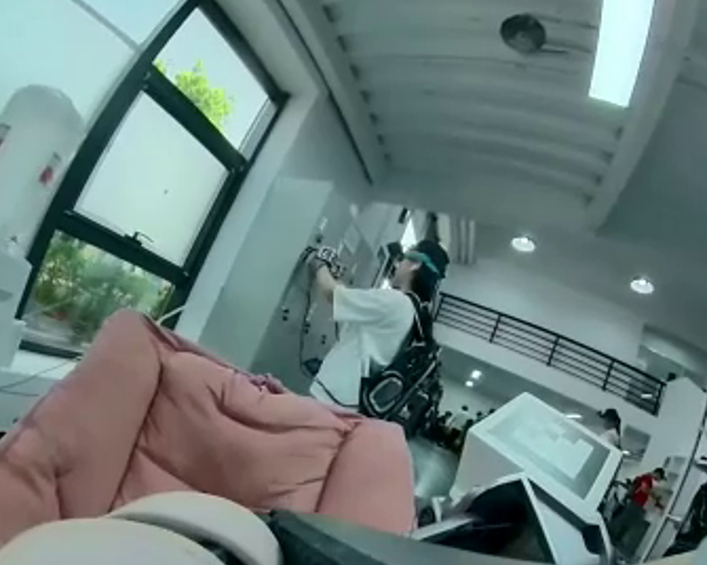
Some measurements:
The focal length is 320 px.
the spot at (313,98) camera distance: 7 feet
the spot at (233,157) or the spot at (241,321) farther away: the spot at (233,157)
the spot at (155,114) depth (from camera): 5 feet
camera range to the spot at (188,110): 5 feet
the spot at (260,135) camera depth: 7 feet
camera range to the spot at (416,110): 8 feet
